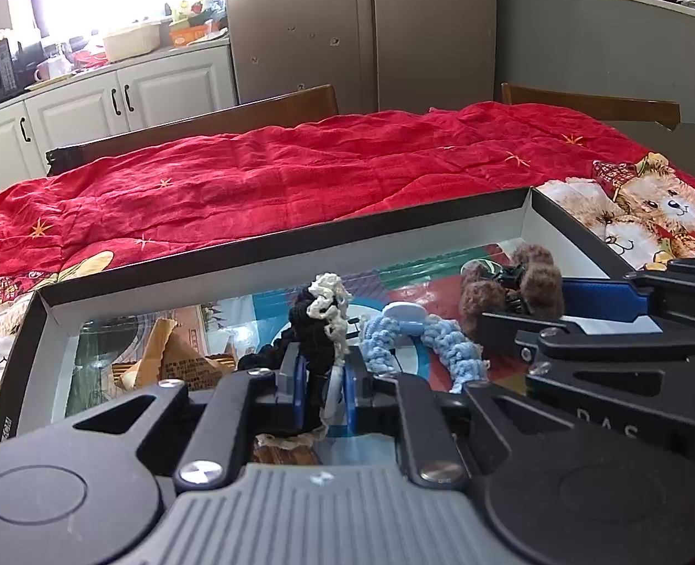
Query: What's the depth to the black-and-cream crochet scrunchie at [322, 313] in cm? No need to be exact.
Result: 14
Query: More than 11 centimetres between the camera and the torn brown paper scrap at [174, 351]?
Result: yes
Query: Give me the range from the camera to the shallow black box at [273, 246]. Use cm. No need to be exact.
Result: 22
Query: Find out if the spot at [556, 62] is farther than 50 centimetres from the camera
Result: yes
